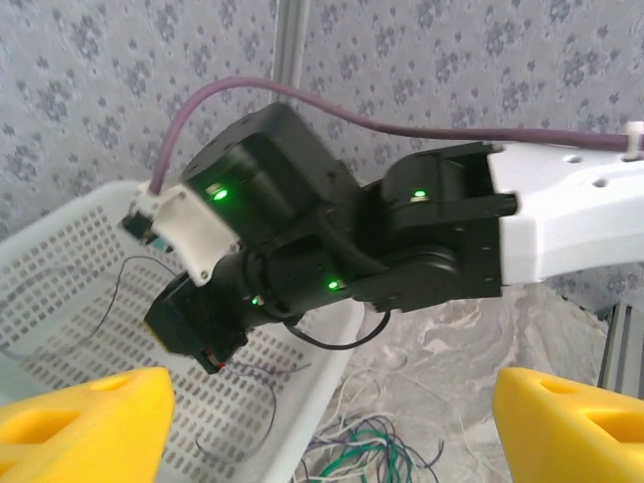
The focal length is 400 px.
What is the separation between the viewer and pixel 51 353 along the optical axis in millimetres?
420

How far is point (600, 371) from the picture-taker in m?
0.54

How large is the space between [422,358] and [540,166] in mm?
370

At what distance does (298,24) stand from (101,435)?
2.579ft

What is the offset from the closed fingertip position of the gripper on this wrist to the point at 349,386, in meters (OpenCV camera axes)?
(0.025, 0.135, 0.370)

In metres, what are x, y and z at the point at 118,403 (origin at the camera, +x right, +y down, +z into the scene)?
(-0.039, 0.030, 0.074)

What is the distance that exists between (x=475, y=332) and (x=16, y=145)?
63.6 cm

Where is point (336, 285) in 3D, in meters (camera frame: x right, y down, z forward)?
(0.005, 0.024, 0.223)

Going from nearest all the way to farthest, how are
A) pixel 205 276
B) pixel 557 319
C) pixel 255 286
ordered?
pixel 255 286
pixel 205 276
pixel 557 319

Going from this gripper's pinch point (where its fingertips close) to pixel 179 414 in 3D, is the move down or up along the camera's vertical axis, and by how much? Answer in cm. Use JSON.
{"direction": "down", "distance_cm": 14.2}

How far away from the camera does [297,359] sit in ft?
1.53

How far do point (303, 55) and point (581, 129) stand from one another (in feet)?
1.64

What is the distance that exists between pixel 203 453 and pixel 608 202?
0.39 m

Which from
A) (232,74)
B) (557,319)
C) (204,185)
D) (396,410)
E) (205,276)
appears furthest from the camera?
(232,74)

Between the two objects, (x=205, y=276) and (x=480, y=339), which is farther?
(x=480, y=339)

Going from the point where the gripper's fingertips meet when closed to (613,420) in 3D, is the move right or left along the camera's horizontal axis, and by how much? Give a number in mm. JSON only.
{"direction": "right", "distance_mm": 51}

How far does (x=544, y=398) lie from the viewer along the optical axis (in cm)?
7.4

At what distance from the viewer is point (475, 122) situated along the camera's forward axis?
642mm

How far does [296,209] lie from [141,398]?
137 mm

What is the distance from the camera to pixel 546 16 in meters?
0.52

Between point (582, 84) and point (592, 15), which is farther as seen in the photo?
point (582, 84)

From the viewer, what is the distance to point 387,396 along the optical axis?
46.2cm

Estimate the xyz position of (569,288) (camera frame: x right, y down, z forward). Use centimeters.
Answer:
(42.5, 8.1, 68.7)

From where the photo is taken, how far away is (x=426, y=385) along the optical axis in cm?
48.1

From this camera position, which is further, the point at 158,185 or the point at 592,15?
the point at 592,15

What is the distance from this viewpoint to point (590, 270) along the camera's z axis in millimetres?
651

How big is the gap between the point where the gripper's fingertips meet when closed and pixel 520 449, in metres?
0.04
